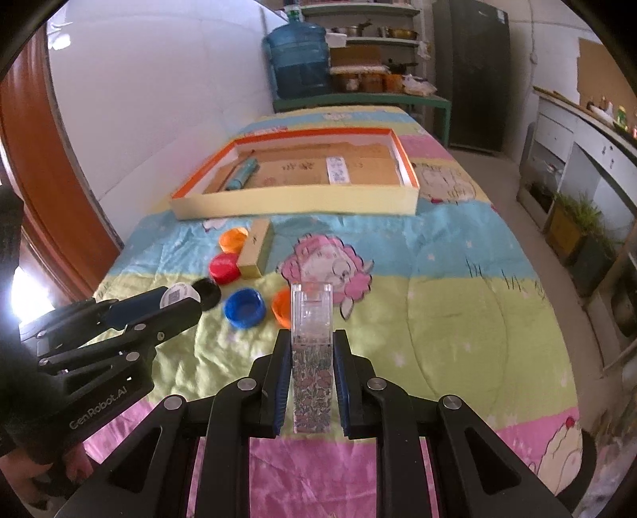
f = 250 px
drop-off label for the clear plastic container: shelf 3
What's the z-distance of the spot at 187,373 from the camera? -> 151 millimeters
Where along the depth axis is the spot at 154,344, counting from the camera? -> 106 millimeters
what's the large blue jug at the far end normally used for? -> it's normally used for storing and dispensing drinking water.
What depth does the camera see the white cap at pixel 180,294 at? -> 153 millimeters
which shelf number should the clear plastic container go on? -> shelf 3
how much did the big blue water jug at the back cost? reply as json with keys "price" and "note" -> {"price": null, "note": "can't tell the price from the photo"}
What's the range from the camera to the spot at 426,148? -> 373 millimeters
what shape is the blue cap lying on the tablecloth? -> it's round.
